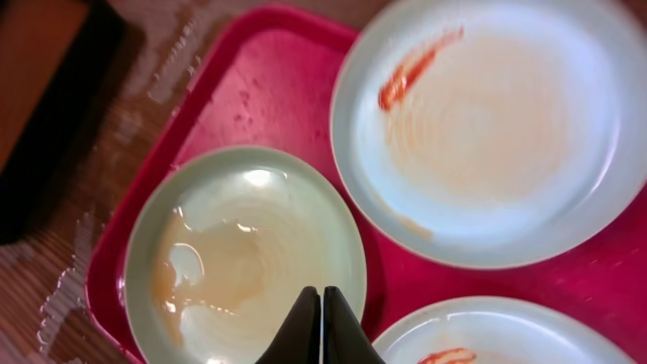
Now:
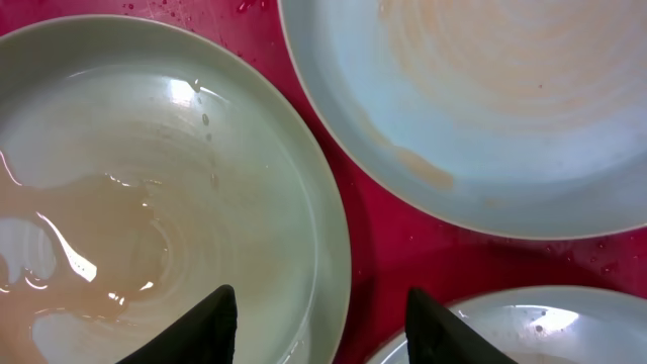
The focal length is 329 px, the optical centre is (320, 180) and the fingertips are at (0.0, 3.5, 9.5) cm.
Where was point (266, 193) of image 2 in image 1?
[321, 238]
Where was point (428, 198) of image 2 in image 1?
[414, 244]
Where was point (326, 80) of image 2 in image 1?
[356, 177]
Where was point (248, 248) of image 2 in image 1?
[309, 269]
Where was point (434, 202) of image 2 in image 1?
[417, 246]
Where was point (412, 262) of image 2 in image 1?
[408, 285]
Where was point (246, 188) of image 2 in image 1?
[310, 235]
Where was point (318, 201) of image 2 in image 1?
[349, 243]
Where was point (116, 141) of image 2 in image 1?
[242, 206]
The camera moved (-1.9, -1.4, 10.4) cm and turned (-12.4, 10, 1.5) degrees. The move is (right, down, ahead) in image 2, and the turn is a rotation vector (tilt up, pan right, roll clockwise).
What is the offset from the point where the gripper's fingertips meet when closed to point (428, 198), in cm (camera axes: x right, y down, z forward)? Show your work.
In image 1: (414, 244)
Lens distortion: small
Without the rotation = (414, 244) rotated by (12.4, -10, -1.5) degrees = (354, 169)
Parallax in x = 354 - 428 = -74 px
Pixels from centre = 354 - 320 = 34 px
Depth = (focal length * move right - pixels from centre * move ahead) / parallax = (329 * (-1.9) - 34 * 10.4) / (-74) = (-625.1 - 353.6) / (-74) = -978.7 / (-74) = 13.2 cm
Right of the camera = (x - centre x) * depth / focal length = (428 - 320) * 13.2 / 329 = 4.3 cm
Down from the camera = (y - centre y) * depth / focal length = (198 - 180) * 13.2 / 329 = 0.7 cm
From the fingertips = (right, down, depth) - fingertips = (4.3, 0.7, 13.2) - (0.0, 3.5, 9.5) = (4.3, -2.8, 3.7) cm
If I closed now, would that point be between the fingertips? no
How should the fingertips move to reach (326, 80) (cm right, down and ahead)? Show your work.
In image 1: (356, 177)
Lens distortion: small
Without the rotation = (356, 177) rotated by (12.4, -10, -1.5) degrees = (297, 104)
Parallax in x = 297 - 326 = -29 px
Pixels from centre = 297 - 320 = -23 px
Depth = (focal length * move right - pixels from centre * move ahead) / parallax = (329 * (-1.9) - (-23) * 10.4) / (-29) = (-625.1 - (-239.2)) / (-29) = -385.9 / (-29) = 13.3 cm
Right of the camera = (x - centre x) * depth / focal length = (326 - 320) * 13.3 / 329 = 0.2 cm
Down from the camera = (y - centre y) * depth / focal length = (80 - 180) * 13.3 / 329 = -4.0 cm
From the fingertips = (right, down, depth) - fingertips = (0.2, -4.0, 13.3) - (0.0, 3.5, 9.5) = (0.2, -7.5, 3.8) cm
If I closed now, would that point be between the fingertips? no
